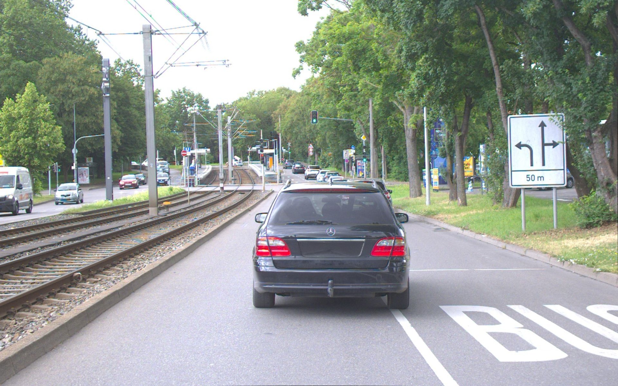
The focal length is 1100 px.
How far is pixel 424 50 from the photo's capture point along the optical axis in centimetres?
3303

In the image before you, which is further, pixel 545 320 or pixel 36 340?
pixel 545 320

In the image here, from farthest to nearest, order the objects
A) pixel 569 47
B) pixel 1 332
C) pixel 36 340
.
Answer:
1. pixel 569 47
2. pixel 1 332
3. pixel 36 340

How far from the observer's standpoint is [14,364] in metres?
8.28

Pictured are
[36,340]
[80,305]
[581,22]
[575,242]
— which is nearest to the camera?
[36,340]

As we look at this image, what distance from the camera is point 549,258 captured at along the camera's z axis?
65.6 feet

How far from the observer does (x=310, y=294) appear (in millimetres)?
11494

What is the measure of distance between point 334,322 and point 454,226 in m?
21.3

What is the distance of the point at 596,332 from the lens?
11.1 m

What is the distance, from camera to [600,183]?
80.5 ft

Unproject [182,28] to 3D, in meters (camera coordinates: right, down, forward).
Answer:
(-4.81, -6.21, 42.80)

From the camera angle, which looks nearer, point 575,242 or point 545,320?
point 545,320

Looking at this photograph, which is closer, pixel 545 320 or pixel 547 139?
pixel 545 320

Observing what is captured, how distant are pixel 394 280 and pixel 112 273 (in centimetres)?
653

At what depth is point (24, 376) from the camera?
834 cm

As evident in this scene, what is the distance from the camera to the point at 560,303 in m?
13.6

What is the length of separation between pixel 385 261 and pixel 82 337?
10.5 ft

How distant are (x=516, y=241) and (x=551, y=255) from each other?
3.70m

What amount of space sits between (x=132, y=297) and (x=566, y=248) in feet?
32.2

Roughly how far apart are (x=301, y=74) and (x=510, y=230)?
3380 centimetres

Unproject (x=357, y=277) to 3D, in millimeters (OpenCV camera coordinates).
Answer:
(519, 907, 11421)

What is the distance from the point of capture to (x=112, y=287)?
48.4 ft

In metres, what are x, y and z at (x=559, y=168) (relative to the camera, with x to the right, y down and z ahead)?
(5.58, -0.45, 24.37)
